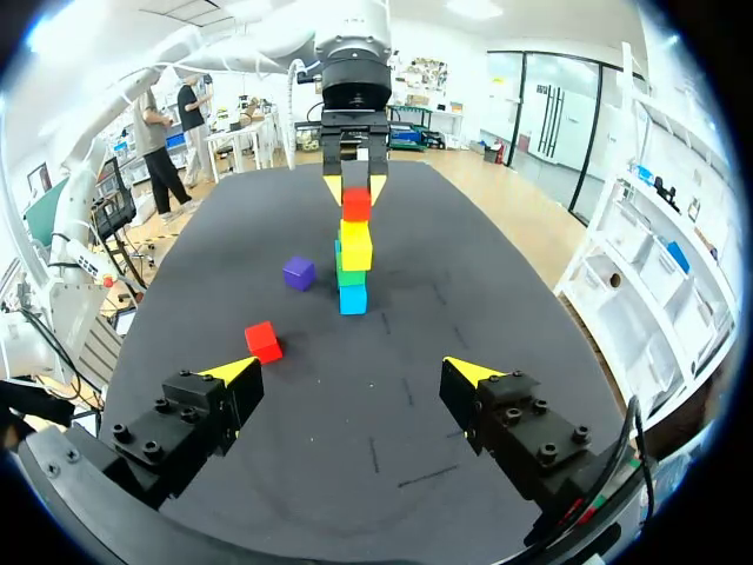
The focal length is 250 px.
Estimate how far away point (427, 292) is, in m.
0.329
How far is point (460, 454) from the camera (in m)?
0.172
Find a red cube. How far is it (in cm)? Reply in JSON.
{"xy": [260, 336], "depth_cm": 23.5}
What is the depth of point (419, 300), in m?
0.317
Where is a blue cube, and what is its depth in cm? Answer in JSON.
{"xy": [354, 297], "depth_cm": 28.6}
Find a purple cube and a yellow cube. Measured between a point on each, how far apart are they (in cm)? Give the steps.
Purple cube: pixel (299, 271), depth ≈ 31.1 cm
Yellow cube: pixel (354, 232), depth ≈ 26.9 cm
Gap across the image ≈ 8.3 cm
Depth gap = 31.1 - 26.9 = 4.2 cm
Distance = √(gap across the image² + depth gap²) = √(8.3² + 4.2²) = 9.3 cm
